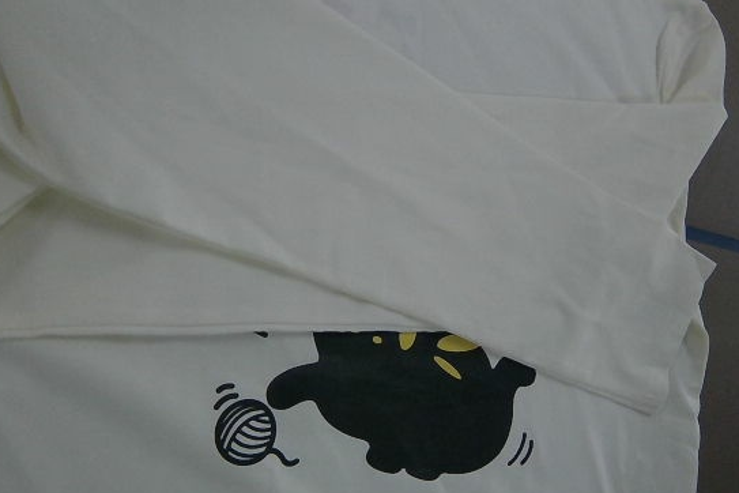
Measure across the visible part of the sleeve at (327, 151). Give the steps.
Actual size ≈ 14.0 cm
Edge pixels: (283, 271), (370, 39)
Apparent size = √((370 − 283)² + (271 − 39)²) = 248 px
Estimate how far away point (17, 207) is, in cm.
27.1
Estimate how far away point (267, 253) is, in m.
0.321
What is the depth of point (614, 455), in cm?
42.2
